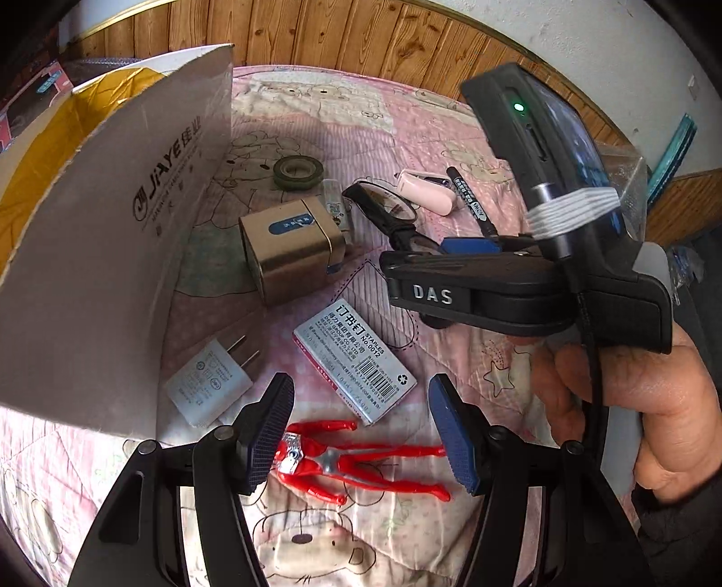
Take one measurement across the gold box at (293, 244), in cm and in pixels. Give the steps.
Physical size ~ 5.7 cm
Edges: (279, 205), (310, 292)
Size in the image = sqrt((310 - 279)**2 + (292 - 205)**2) = 92 px
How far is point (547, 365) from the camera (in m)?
0.114
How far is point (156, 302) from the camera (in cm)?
12.7
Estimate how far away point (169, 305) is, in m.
0.150
